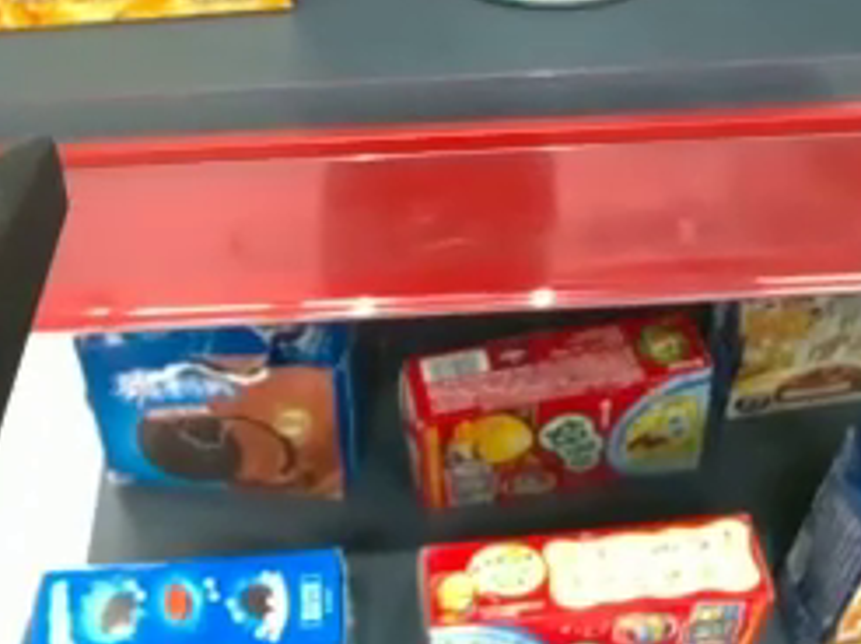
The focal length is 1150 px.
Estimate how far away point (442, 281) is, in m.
0.27
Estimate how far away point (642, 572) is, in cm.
53.4
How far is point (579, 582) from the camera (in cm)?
53.3
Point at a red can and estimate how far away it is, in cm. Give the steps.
Position in the image: (582, 610)
Endpoints: (427, 627), (772, 592)
Apparent size = sqrt((772 - 427)**2 + (627 - 592)**2) = 347 px
Real size ~ 16.0 cm
Distance from the camera = focal length * real size / apparent size = 1150 * 16.0 / 347 = 53.0 cm
